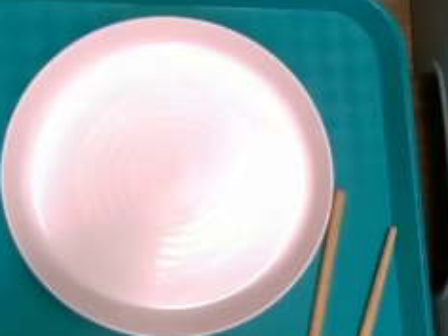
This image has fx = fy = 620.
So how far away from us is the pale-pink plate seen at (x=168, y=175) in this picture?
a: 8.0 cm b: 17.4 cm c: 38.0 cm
c
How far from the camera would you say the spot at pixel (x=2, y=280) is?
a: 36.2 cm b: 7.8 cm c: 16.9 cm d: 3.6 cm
a
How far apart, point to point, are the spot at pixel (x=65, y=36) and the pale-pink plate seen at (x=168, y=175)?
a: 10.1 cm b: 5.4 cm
a
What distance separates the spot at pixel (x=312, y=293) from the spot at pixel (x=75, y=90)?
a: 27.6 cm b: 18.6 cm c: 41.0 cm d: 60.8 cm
b
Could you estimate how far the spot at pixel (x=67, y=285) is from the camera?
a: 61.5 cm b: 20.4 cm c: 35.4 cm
c
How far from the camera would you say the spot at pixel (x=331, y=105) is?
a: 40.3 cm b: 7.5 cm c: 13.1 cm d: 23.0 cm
a
